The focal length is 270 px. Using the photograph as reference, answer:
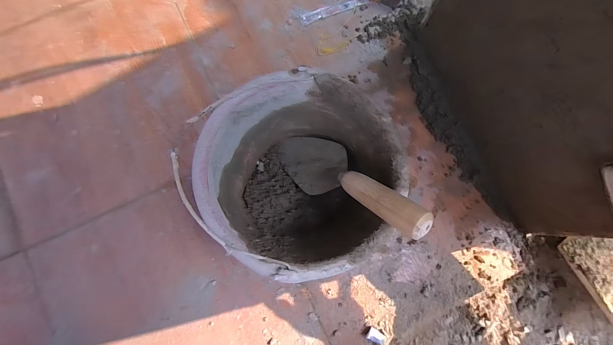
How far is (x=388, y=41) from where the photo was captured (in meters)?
0.501

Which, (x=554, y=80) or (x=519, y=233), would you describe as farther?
(x=519, y=233)

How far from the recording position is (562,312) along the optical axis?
51.7 centimetres

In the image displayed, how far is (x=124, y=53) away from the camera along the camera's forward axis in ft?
1.586

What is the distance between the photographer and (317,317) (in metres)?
0.444

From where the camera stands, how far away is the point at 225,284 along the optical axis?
445 mm

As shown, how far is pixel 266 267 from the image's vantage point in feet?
0.970

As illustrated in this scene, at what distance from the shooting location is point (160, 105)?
47.5cm

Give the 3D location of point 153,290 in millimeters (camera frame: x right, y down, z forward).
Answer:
(-257, 198, 449)

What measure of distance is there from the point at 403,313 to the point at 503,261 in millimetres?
198

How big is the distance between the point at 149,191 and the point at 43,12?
0.395 metres

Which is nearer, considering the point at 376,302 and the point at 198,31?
the point at 376,302

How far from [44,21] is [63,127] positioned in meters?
0.212

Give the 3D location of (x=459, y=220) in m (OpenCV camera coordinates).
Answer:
(0.269, 0.083, 0.467)

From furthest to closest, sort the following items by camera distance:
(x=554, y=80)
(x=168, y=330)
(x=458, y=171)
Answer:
1. (x=458, y=171)
2. (x=168, y=330)
3. (x=554, y=80)

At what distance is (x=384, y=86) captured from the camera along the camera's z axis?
49.3 cm

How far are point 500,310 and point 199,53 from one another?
2.400 feet

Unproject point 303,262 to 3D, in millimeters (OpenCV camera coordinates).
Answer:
(-3, 102, 303)

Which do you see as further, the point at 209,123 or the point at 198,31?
the point at 198,31

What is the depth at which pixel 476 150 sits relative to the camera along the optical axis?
1.527ft

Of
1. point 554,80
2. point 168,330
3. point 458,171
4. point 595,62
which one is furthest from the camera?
point 458,171

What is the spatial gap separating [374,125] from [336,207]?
0.172m

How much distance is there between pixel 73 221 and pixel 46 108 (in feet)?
0.684
